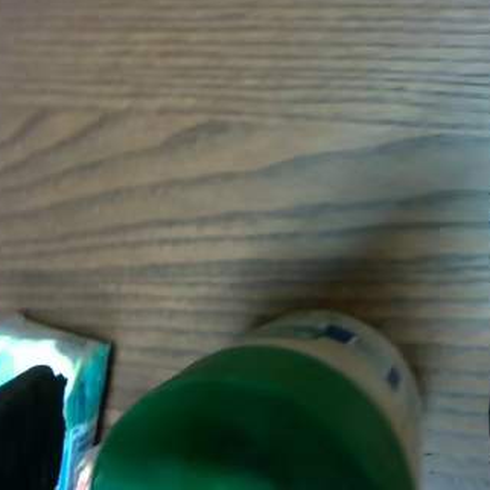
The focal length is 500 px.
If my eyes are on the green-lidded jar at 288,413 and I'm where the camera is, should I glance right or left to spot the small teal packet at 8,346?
left
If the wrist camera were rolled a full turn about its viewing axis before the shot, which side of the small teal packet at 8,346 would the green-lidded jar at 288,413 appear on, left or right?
right
